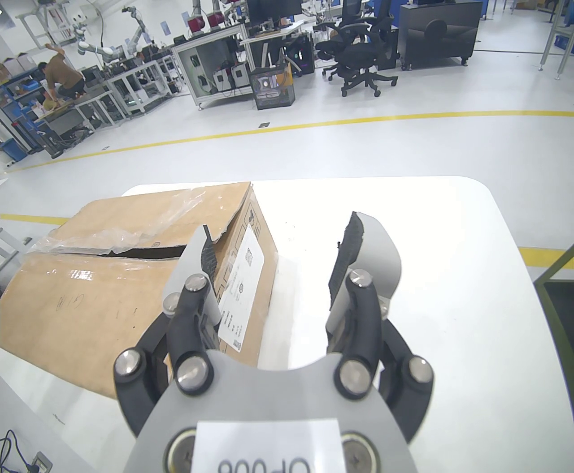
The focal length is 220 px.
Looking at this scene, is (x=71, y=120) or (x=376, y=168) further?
(x=71, y=120)

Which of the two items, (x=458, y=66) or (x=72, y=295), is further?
(x=458, y=66)

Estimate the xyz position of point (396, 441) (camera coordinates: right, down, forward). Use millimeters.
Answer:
(29, 50, 46)

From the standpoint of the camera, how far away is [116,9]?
13.037 ft

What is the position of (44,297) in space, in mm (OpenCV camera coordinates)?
(-260, 76, 226)

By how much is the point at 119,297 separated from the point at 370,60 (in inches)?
117.38

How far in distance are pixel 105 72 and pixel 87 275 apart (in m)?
5.50

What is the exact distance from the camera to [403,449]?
45 millimetres

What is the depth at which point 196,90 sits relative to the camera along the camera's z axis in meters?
3.36

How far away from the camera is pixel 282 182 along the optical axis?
0.55 m

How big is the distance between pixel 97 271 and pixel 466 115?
99.49 inches

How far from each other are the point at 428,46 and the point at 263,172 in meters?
2.62

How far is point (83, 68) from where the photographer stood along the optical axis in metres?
3.77

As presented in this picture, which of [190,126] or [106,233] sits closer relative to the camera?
[106,233]

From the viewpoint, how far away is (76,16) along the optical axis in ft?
12.46

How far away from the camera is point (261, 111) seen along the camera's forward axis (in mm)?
2726

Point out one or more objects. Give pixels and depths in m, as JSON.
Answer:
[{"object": "box", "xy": [120, 268], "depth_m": 0.226}]

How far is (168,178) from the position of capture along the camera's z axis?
2.08 m
